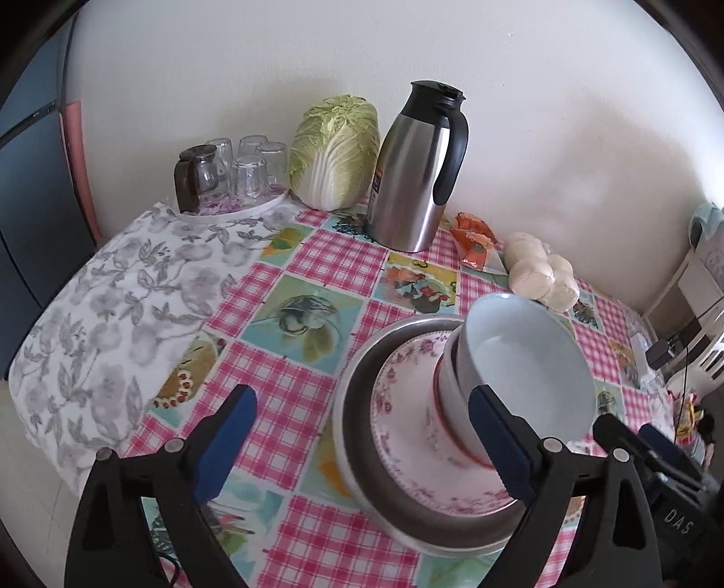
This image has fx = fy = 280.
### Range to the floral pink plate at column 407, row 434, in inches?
Looks like 9 inches.

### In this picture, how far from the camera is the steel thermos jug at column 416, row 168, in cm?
Its depth is about 35 centimeters.

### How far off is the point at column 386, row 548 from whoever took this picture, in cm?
Maybe 17 centimeters.

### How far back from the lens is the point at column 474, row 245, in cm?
Close to 42 centimeters.

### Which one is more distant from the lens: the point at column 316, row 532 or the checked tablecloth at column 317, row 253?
I think the checked tablecloth at column 317, row 253.

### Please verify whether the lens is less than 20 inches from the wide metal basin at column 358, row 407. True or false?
true

